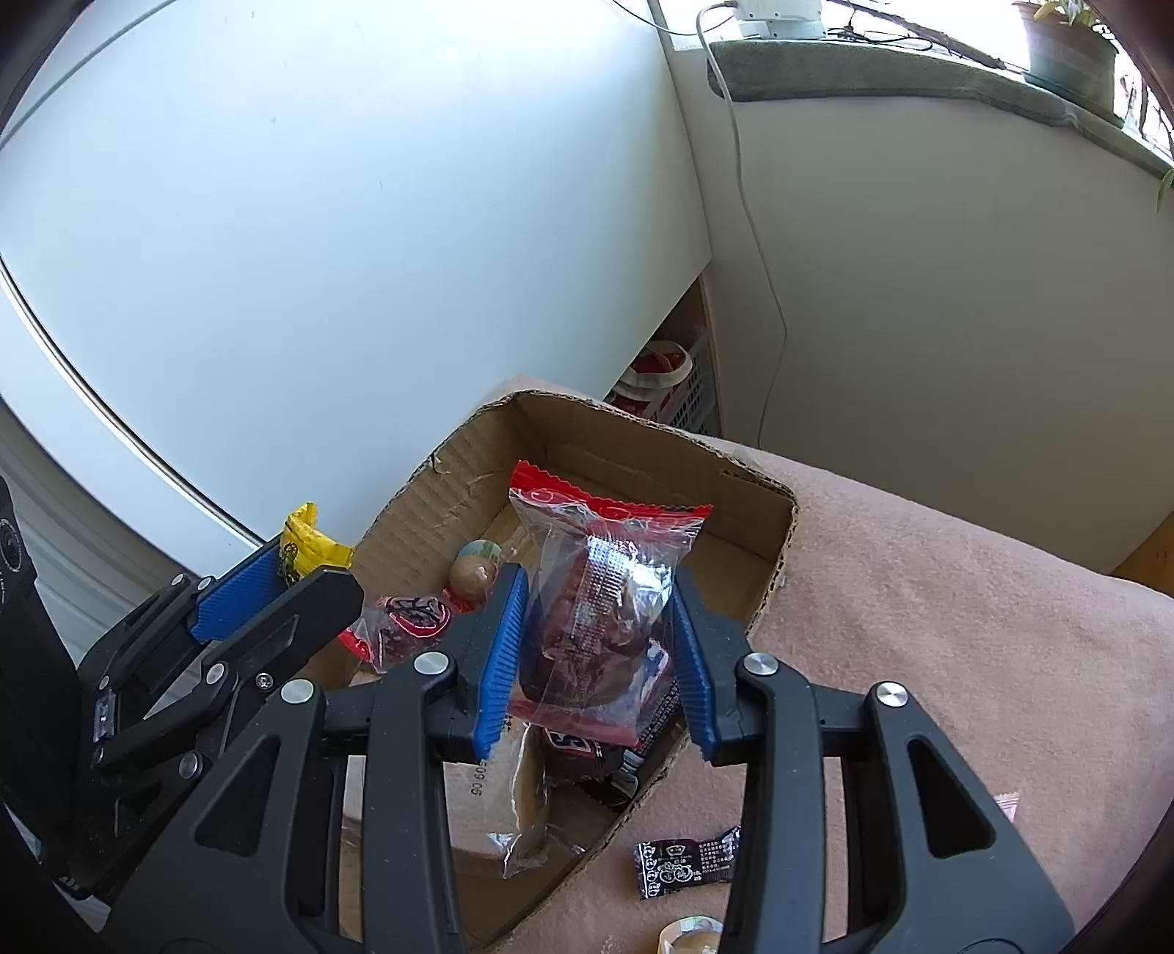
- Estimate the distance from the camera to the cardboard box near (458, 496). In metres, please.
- 0.241 m
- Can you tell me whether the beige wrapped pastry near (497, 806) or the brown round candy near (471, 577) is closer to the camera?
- The beige wrapped pastry
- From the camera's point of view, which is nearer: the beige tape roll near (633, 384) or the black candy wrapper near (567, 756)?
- The black candy wrapper
